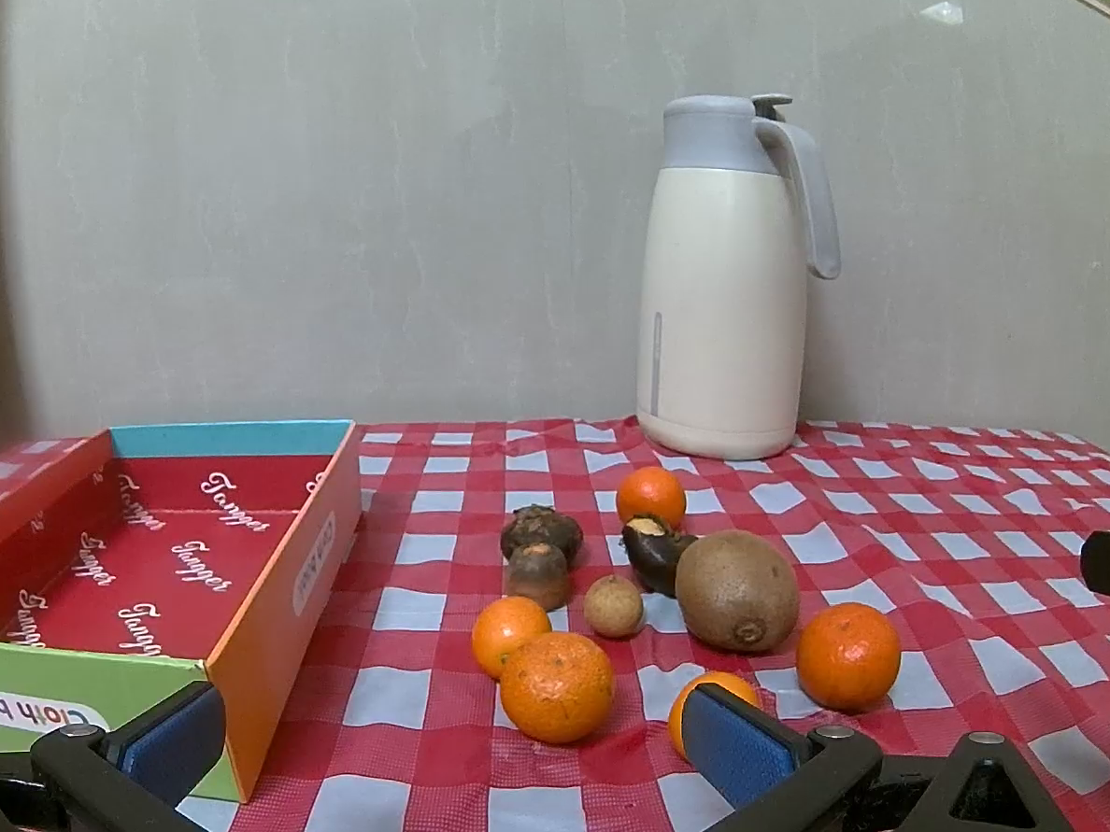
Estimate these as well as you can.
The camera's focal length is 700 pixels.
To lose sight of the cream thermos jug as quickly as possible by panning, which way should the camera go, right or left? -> Left
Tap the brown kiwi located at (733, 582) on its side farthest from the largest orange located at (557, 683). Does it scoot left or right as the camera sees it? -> Left
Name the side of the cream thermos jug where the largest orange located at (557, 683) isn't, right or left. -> Right
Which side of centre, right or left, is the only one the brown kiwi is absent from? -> Left
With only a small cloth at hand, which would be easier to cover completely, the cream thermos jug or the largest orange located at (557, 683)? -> The largest orange
